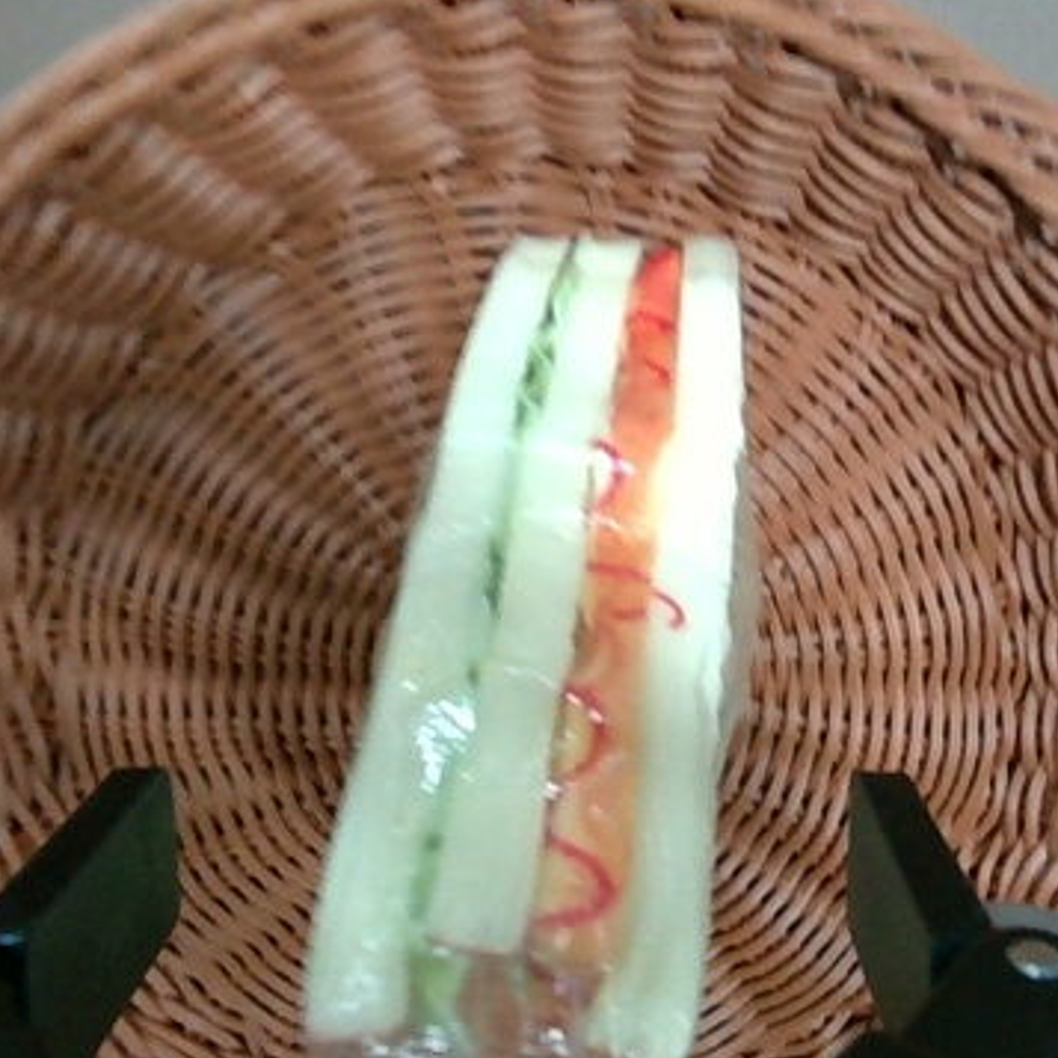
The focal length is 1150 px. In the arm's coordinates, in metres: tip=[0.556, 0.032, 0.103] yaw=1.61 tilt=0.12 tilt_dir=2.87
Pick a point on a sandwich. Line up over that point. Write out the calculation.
Sandwich: pixel (555, 677)
Spot straight below the gripper: (521, 789)
Offset right in the picture ≈ 0.005 m
Offset up in the picture ≈ 0.017 m
Picture right, in the arm's axes = (cos(yaw), sin(yaw)) = (cos(1.61), sin(1.61)) = (-0.039, 0.999)
Picture up, in the arm's axes = (-sin(yaw), cos(yaw)) = (-0.999, -0.039)
Move = offset right × picture right + offset up × picture up = 0.005 × (-0.039, 0.999) + 0.017 × (-0.999, -0.039) = (-0.017, 0.004) m
New position = tip + move = (0.556, 0.032) + (-0.017, 0.004) = (0.539, 0.036) m
Distance to move = √((-0.017)² + 0.004²) = 0.017 m
Lined up before the move (within 0.02 m)? 0.017 < 0.02, so yes
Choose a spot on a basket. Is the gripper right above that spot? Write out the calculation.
Basket: pixel (99, 466)
Spot straight below the gripper: (521, 789)
Offset right in the picture ≈ -0.094 m
Offset up in the picture ≈ 0.040 m
Picture right, in the arm's axes = (cos(yaw), sin(yaw)) = (cos(1.61), sin(1.61)) = (-0.039, 0.999)
Picture up, in the arm's axes = (-sin(yaw), cos(yaw)) = (-0.999, -0.039)
Move = offset right × picture right + offset up × picture up = -0.094 × (-0.039, 0.999) + 0.040 × (-0.999, -0.039) = (-0.036, -0.095) m
New position = tip + move = (0.556, 0.032) + (-0.036, -0.095) = (0.520, -0.063) m
Distance to move = √((-0.036)² + (-0.095)²) = 0.102 m
Lined up (within 0.02 m)? 0.102 ≥ 0.02, so no
